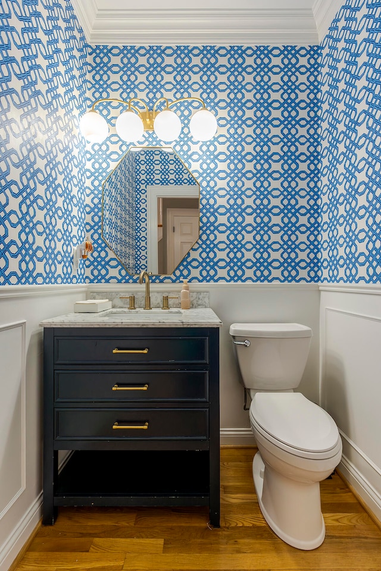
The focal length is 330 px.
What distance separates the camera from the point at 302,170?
2084mm

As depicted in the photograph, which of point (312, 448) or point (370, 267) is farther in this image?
point (370, 267)

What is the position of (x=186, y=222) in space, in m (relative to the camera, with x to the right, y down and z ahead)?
(-0.02, -0.40, 2.07)

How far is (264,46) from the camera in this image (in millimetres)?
2072

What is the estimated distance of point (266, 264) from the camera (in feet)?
6.87

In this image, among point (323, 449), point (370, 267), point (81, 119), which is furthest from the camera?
point (81, 119)

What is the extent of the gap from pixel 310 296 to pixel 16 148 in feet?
5.79

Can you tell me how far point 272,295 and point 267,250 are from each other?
0.94 feet

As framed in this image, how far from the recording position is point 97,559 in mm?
1255

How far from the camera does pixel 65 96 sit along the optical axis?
1.73 metres

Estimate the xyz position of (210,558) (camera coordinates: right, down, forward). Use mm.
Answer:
(76, 1041, 1253)

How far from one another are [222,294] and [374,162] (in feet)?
3.49

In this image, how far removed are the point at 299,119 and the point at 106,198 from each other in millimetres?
1328

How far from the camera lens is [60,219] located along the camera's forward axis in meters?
1.71

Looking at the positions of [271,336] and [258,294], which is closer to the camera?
[271,336]

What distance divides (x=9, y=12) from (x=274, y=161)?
1.50m

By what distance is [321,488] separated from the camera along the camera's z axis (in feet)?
5.52

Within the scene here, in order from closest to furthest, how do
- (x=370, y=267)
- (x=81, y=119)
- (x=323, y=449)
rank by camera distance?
(x=323, y=449)
(x=370, y=267)
(x=81, y=119)

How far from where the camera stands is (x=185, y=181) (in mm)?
2072

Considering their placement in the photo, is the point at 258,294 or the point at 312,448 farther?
the point at 258,294

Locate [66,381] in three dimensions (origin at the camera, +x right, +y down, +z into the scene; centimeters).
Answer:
(-54, 42, 142)

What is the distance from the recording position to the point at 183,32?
2033 mm

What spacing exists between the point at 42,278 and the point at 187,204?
0.99 metres
